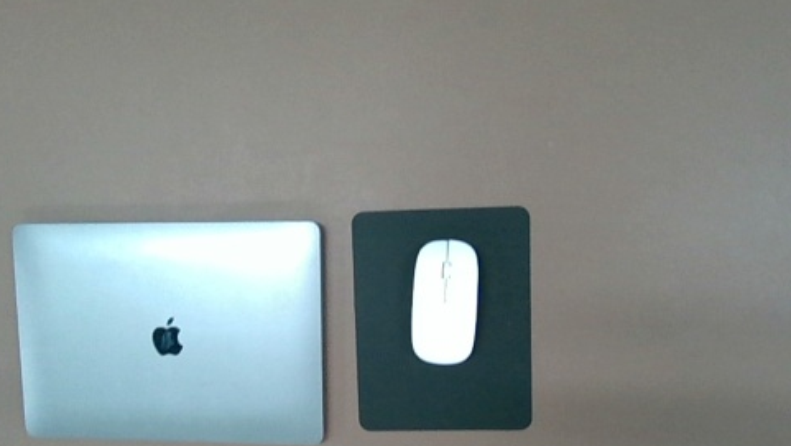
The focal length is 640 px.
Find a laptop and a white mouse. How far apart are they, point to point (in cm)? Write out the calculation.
Laptop: pixel (166, 329), depth ≈ 61.2 cm
White mouse: pixel (449, 267), depth ≈ 57.7 cm
Difference in the image plane ≈ 27.6 cm
Depth difference = 61.2 − 57.7 = 3.5 cm
Straight-line distance = √(difference in the image plane² + depth difference²) = √(27.6² + 3.5²) = 27.8 cm
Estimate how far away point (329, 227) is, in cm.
59.8
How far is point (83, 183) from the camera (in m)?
0.61
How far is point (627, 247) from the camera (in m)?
0.58
